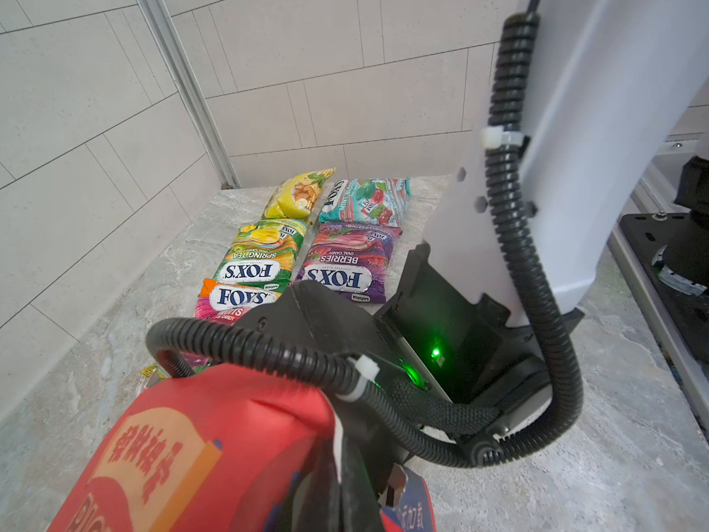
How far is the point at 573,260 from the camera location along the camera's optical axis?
103 mm

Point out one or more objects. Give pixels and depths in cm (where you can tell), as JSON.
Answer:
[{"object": "laid-out snacks", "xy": [255, 257], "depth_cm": 44.8}, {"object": "paper bag", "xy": [200, 451]}]

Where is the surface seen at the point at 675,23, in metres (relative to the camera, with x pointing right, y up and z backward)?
(0.074, 0.052, -0.077)

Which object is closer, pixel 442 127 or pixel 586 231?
pixel 586 231

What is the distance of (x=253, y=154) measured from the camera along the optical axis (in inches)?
29.51

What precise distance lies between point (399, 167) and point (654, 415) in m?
0.56

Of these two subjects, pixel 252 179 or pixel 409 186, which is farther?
pixel 252 179

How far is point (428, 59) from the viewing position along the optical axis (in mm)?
548

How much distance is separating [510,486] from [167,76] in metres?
0.82

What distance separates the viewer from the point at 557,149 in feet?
0.29

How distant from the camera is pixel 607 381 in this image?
27.6 centimetres

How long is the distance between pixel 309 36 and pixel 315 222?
0.32 metres

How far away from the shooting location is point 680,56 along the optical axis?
80 millimetres

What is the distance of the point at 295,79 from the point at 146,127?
0.30 meters

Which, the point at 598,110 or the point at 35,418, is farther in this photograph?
the point at 35,418

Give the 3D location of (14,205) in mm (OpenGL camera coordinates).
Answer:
(-465, 78, -378)

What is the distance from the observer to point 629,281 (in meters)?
0.35

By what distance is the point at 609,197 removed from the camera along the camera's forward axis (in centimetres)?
9.6
